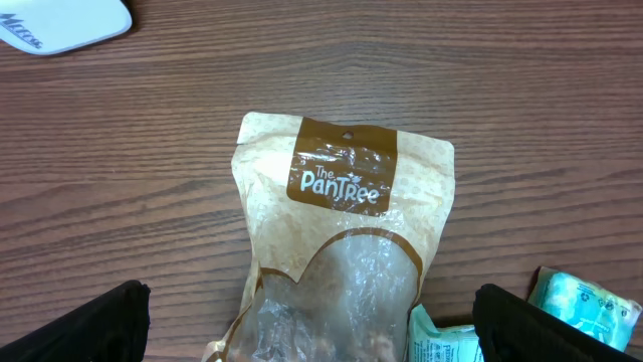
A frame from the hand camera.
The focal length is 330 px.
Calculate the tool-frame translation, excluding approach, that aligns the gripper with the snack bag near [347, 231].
You'd move 0.7 inches to the right and 1.9 inches down.

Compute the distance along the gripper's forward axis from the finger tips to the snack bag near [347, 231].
Estimated 4.3 inches.

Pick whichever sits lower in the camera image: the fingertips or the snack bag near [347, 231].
In the camera image, the fingertips appear lower than the snack bag near [347, 231].

